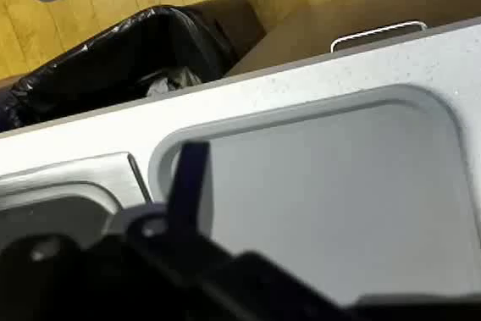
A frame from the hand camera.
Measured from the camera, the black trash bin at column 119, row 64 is 41.6 in away.
